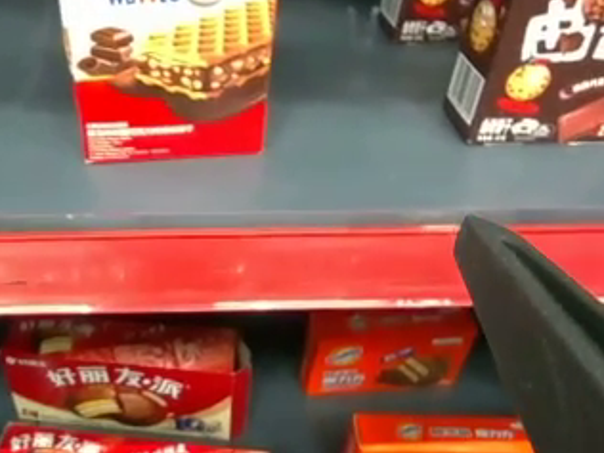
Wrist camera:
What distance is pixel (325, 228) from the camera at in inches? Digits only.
12.8

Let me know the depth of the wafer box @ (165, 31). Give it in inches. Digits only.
11.9

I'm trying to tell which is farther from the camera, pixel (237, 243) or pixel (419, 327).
pixel (419, 327)

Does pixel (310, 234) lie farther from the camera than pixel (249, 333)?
no

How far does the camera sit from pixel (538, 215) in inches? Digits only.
13.8

